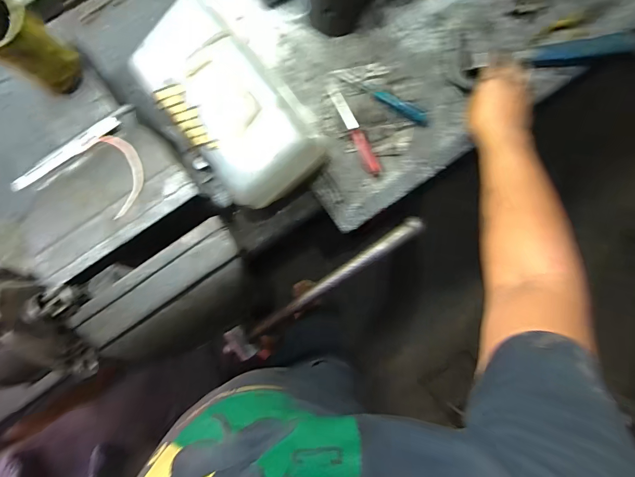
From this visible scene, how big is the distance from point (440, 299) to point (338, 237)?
0.50 m

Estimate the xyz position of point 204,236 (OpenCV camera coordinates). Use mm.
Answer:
(-125, -2, 376)

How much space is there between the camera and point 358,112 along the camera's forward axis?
629 millimetres

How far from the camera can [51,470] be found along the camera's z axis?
54.24 inches

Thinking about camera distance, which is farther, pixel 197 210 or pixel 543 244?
pixel 197 210

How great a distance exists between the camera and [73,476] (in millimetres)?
1400

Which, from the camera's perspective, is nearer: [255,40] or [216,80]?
[216,80]

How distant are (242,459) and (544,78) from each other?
789mm

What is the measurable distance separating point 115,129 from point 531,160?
21.69 inches

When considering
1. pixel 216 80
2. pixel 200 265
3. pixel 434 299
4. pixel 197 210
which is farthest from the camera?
pixel 434 299

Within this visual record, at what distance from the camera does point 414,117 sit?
24.24 inches

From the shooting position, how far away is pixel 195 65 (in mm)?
459

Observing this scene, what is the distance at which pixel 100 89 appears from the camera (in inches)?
19.95

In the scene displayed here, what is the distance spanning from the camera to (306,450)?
0.29 m

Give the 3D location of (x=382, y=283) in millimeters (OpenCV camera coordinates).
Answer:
(282, 192, 1474)

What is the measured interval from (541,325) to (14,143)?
89.1 cm

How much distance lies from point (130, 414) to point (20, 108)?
52.07 inches

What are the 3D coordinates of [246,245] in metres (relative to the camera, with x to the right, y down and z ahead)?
(-0.131, 0.012, 0.630)

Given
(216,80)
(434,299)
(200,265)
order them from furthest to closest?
1. (434,299)
2. (216,80)
3. (200,265)

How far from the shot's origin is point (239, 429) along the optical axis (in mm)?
342

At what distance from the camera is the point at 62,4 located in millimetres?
634

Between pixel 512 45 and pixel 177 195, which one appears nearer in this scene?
pixel 177 195

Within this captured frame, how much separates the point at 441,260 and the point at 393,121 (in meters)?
0.88
